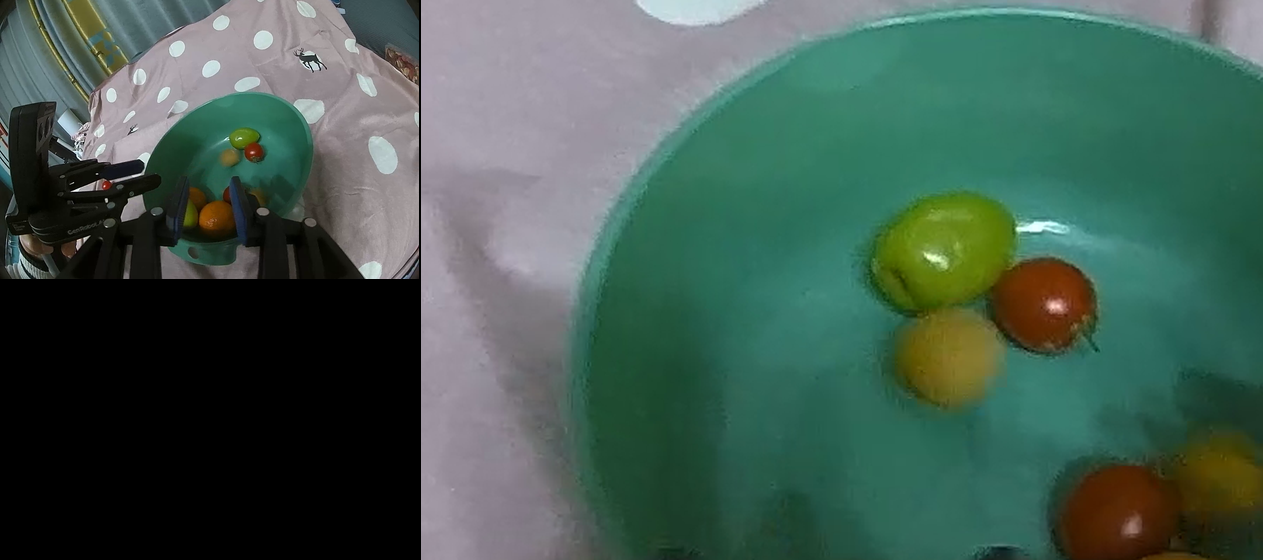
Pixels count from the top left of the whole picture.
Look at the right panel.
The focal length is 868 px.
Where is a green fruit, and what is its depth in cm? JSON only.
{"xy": [944, 249], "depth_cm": 24.3}
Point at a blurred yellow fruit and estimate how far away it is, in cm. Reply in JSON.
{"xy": [948, 358], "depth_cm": 23.3}
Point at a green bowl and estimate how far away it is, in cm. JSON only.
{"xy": [680, 232], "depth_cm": 20.4}
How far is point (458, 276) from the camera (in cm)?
23.7
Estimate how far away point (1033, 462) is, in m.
0.231
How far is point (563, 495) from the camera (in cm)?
19.5
